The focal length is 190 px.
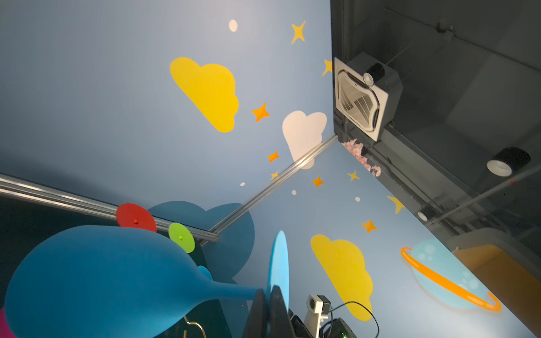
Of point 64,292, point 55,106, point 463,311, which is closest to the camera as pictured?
point 64,292

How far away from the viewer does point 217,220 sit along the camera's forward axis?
1.05m

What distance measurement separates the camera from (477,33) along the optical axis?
184.2 centimetres

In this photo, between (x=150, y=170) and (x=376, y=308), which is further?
(x=376, y=308)

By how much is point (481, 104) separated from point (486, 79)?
0.27 m

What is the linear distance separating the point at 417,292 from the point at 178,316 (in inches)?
35.59

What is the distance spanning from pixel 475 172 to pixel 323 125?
271.1 cm

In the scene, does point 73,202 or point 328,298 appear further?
point 328,298

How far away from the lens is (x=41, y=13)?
29.9 cm

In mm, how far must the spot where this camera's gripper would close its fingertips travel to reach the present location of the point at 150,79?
511

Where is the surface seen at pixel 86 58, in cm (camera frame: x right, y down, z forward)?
(-33.6, -22.7, 35.8)

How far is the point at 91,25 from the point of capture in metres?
0.33

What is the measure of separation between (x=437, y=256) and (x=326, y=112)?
0.68 m

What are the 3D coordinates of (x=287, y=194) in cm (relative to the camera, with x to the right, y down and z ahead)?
(11.4, 3.6, 100.7)

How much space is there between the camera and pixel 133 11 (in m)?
0.34

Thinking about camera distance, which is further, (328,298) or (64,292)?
(328,298)

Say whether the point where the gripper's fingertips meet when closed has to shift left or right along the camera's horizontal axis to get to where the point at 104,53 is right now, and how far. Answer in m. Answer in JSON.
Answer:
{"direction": "left", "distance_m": 0.308}

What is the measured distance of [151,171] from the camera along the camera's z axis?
2.006 ft

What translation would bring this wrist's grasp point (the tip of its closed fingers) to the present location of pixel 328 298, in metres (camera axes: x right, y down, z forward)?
(0.264, 0.381, 0.708)

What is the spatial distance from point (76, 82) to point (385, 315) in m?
1.10

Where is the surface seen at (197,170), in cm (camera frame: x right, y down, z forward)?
(-25.6, -5.9, 70.9)

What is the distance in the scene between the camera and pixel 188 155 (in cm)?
64.0

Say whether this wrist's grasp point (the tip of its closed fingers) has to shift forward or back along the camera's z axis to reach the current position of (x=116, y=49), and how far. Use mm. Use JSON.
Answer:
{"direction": "forward", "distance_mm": 275}

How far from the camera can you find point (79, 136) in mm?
440

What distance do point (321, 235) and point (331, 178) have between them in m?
0.26

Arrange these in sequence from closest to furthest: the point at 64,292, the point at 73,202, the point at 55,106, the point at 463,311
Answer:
the point at 64,292 < the point at 55,106 < the point at 73,202 < the point at 463,311

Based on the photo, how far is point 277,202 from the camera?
3.321 ft
